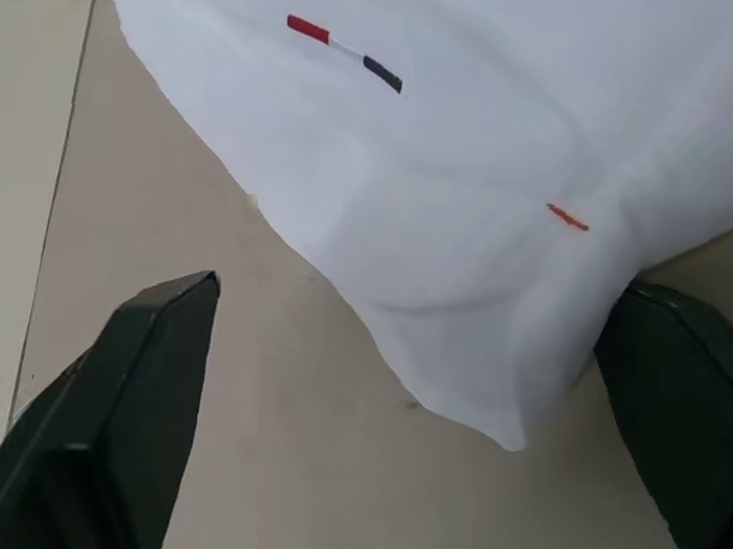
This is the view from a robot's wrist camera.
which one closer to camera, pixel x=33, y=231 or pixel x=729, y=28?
Pixel x=729, y=28
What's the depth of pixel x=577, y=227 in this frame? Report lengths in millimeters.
81 millimetres
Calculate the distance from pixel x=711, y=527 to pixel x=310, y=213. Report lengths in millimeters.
84 millimetres
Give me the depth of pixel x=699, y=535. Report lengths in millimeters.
71 millimetres
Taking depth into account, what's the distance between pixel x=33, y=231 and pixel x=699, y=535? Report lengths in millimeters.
194 millimetres
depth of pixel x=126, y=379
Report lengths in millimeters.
63 millimetres
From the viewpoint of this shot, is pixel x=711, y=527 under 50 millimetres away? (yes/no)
No
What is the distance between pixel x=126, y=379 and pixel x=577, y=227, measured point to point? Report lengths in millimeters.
64 millimetres
